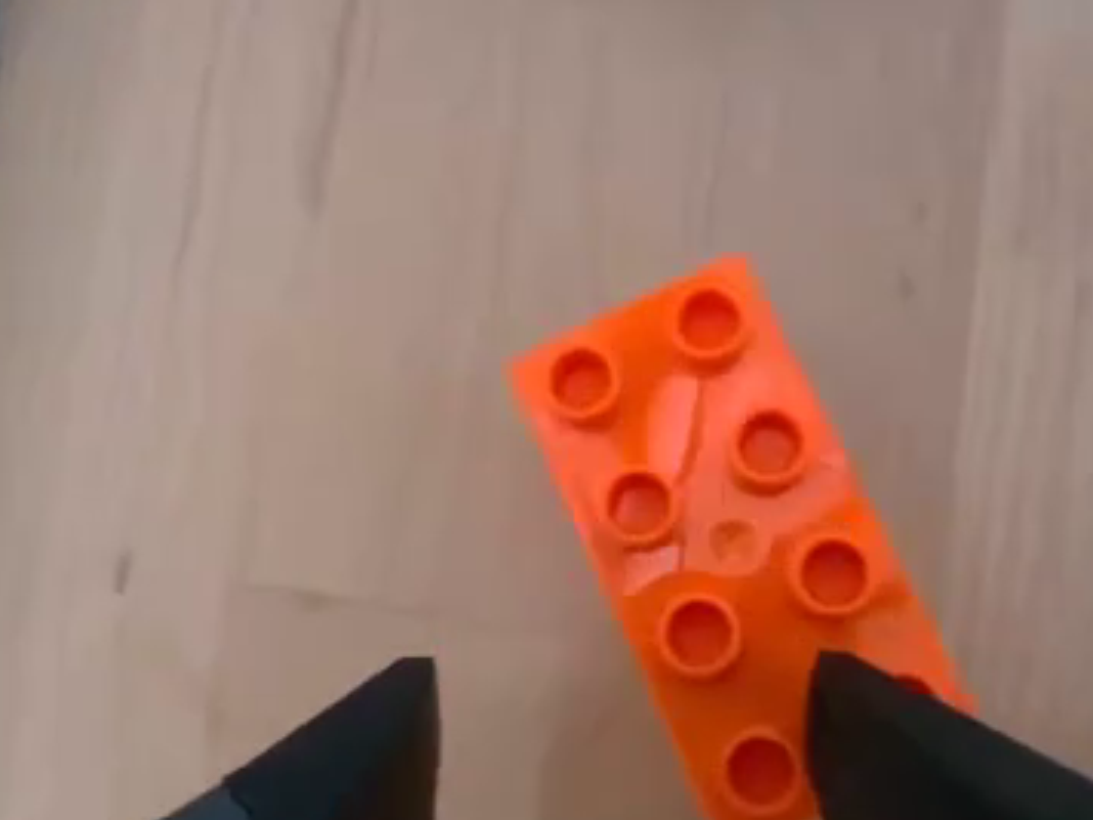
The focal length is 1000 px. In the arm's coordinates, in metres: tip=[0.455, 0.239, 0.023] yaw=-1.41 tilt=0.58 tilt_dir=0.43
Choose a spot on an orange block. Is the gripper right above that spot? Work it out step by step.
Orange block: at (747, 557)
Where the gripper would land: (637, 722)
Error right in the picture ≈ 0.014 m
Error up in the picture ≈ 0.017 m
Picture right, in the arm's axes = (cos(yaw), sin(yaw)) = (cos(-1.41), sin(-1.41)) = (0.160, -0.987)
Picture up, in the arm's axes = (-sin(yaw), cos(yaw)) = (0.987, 0.160)
Move = error right × picture right + error up × picture up = 0.014 × (0.160, -0.987) + 0.017 × (0.987, 0.160) = (0.019, -0.011) m
Goal = tip + move = (0.455, 0.239) + (0.019, -0.011) = (0.474, 0.228) m
Distance to move = √(0.019² + (-0.011)²) = 0.022 m
Lined up (within 0.02 m)? 0.022 ≥ 0.02, so no
